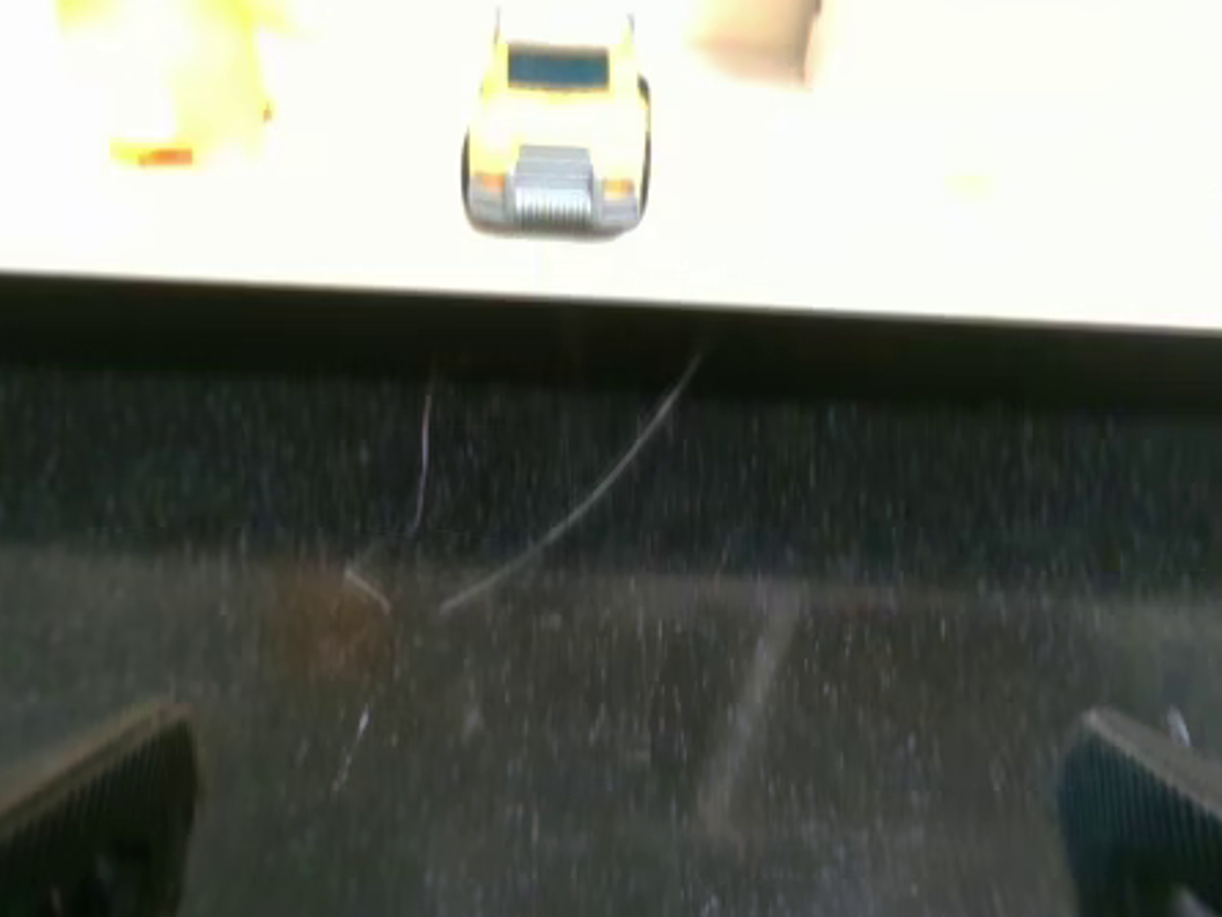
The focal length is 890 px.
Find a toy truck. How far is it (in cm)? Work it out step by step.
Position in the image: (553, 166)
Opposite edges: (473, 122), (649, 122)
Size in pixels = 649 - 473 = 176 px
Real size: about 5.4 cm
Depth = focal length * real size / size in pixels = 890 * 5.4 / 176 = 27.3 cm
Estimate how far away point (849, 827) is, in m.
0.261
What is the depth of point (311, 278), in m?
0.298
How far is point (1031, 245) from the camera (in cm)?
31.8
